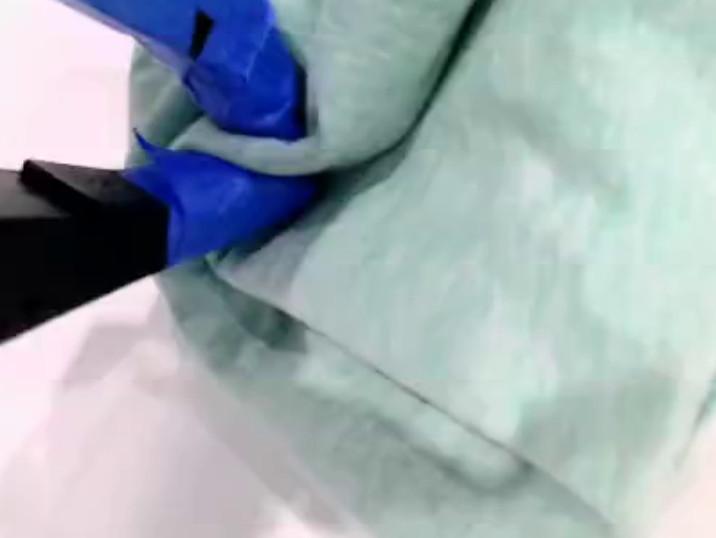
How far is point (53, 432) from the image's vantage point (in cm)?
20.2

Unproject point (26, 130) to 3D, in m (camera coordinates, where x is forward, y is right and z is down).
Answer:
(0.234, -0.100, -0.047)

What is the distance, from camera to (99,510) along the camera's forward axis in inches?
7.32

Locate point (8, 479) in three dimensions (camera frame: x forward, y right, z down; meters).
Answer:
(0.210, -0.089, 0.058)

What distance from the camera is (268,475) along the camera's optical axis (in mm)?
156

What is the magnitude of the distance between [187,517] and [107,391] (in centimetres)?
4.1

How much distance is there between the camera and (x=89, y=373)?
19.7 cm

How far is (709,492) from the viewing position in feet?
0.35

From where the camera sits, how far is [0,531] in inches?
8.20

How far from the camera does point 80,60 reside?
0.22m

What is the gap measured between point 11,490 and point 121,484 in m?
0.04

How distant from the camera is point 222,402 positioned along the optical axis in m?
0.17

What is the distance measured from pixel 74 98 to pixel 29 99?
0.98 inches

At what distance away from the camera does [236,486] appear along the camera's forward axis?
0.16 metres

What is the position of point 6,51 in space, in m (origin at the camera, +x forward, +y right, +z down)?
(0.250, -0.114, -0.078)

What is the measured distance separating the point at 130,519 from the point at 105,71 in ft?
0.41

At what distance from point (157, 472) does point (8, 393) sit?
66mm
